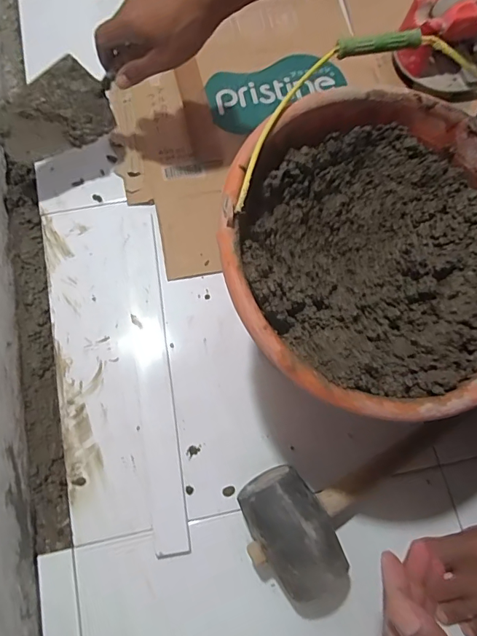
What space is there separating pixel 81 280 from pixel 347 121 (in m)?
0.347

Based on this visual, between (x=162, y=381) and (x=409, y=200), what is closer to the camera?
(x=409, y=200)

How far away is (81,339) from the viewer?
519mm

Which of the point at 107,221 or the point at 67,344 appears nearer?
the point at 67,344

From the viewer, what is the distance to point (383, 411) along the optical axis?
31.9cm

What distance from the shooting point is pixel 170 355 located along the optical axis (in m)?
0.521

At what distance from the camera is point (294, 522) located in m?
0.396

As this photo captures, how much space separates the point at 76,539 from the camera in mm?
444

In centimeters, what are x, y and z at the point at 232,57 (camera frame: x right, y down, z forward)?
(-1.0, -41.2, 72.6)

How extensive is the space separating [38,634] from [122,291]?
368 millimetres

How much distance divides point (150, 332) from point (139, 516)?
205mm

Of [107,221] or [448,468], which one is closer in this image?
[448,468]

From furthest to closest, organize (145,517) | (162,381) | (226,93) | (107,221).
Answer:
(226,93) → (107,221) → (162,381) → (145,517)

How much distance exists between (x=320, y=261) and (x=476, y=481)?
30.0 cm

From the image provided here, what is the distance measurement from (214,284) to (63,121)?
0.881ft

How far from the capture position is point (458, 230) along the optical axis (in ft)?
1.341

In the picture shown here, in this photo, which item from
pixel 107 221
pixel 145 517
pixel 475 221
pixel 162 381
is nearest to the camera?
pixel 475 221

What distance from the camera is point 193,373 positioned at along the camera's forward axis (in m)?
0.515

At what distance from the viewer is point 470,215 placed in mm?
406

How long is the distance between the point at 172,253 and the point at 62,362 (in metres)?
0.189

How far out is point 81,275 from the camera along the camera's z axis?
550 millimetres

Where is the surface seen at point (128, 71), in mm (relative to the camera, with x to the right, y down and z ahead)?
(-123, -273, 504)

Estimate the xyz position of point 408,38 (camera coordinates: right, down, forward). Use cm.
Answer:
(15.1, -25.0, 41.8)
